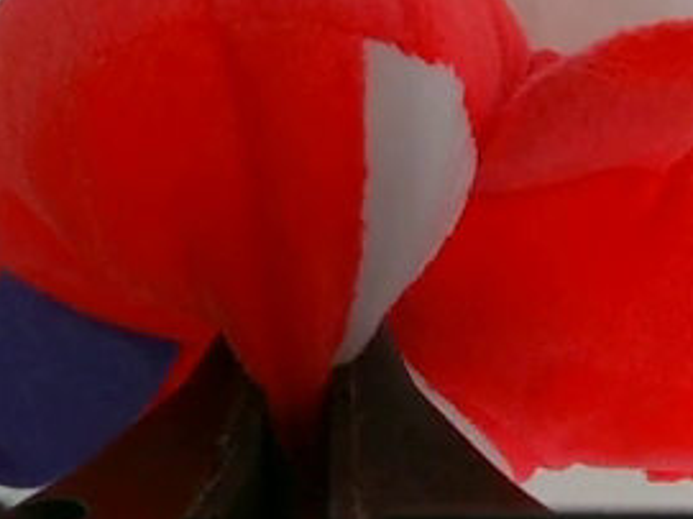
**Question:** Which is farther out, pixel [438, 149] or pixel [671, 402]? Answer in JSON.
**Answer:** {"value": "pixel [671, 402]"}

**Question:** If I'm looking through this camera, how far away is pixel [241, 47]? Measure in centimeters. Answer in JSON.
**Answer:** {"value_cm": 11.5}

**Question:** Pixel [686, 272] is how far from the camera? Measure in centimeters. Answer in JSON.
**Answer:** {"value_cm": 14.5}

